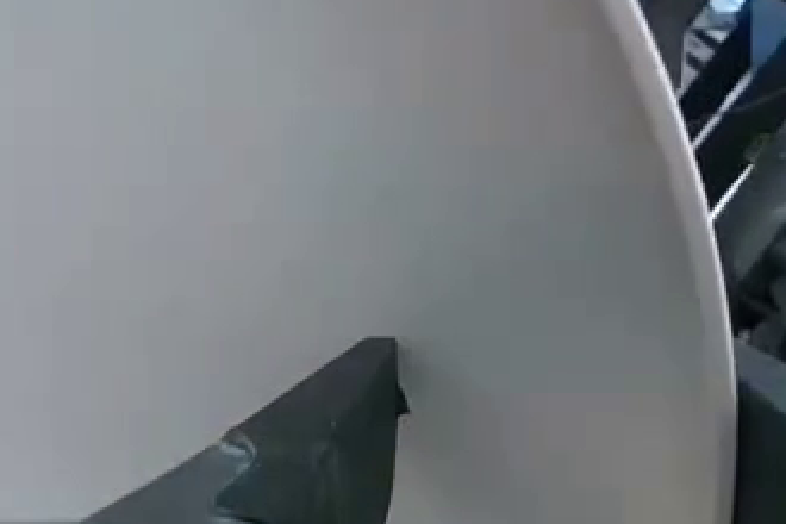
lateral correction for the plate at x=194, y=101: Left
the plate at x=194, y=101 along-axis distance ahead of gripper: 0.9 cm
